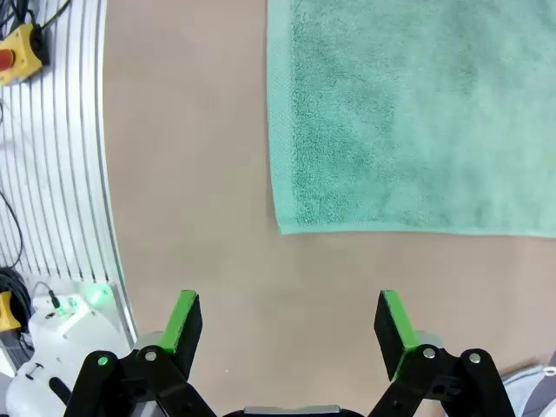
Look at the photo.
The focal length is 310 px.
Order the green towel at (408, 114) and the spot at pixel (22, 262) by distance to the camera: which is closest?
green towel at (408, 114)
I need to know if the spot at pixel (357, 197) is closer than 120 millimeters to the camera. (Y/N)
N
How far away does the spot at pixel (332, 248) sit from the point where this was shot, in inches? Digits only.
11
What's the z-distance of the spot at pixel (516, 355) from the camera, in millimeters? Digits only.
313
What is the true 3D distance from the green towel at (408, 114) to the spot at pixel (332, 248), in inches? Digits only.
5
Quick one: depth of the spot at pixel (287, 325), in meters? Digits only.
0.30
